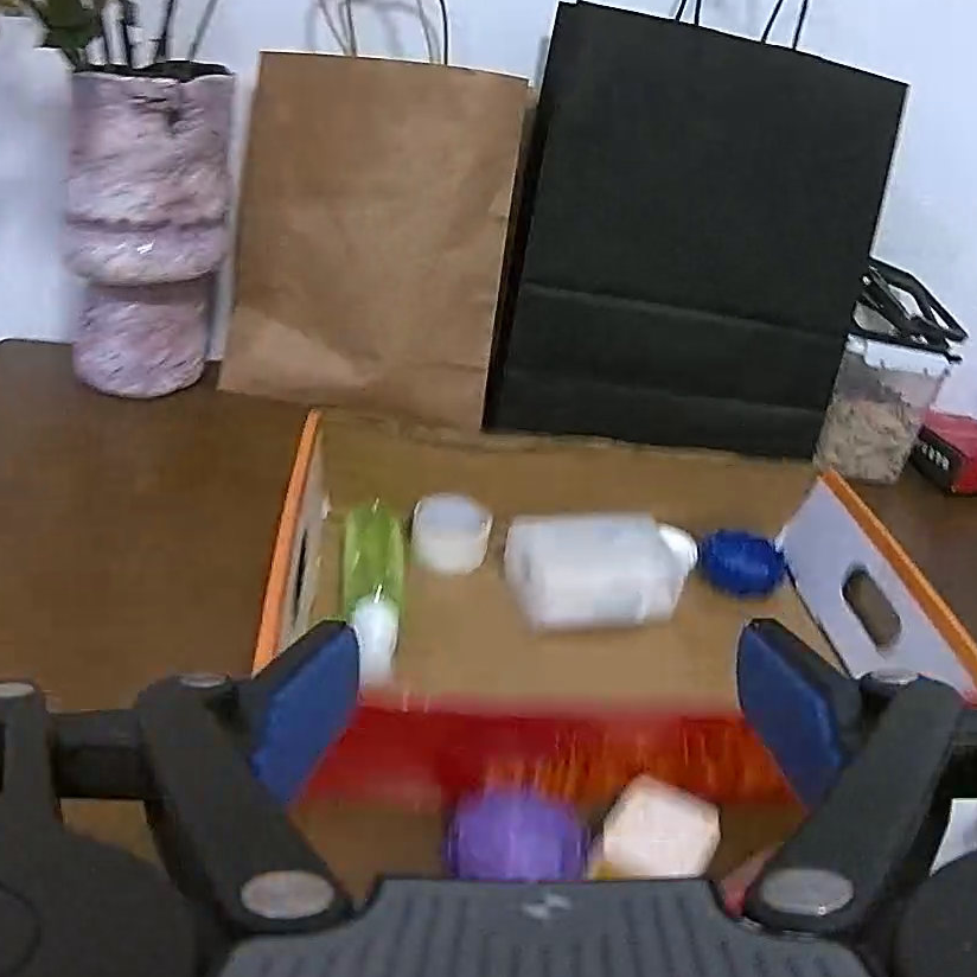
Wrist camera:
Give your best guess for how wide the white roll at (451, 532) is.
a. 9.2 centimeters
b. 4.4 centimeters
b
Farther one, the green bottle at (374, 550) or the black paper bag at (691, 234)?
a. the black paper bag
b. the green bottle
a
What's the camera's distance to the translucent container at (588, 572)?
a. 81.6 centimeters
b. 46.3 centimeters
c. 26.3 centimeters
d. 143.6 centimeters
b
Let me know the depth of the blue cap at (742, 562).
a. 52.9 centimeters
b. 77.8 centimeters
a
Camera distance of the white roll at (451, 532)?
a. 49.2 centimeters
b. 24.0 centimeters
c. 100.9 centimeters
a
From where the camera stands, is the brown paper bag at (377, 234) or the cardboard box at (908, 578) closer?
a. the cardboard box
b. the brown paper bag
a
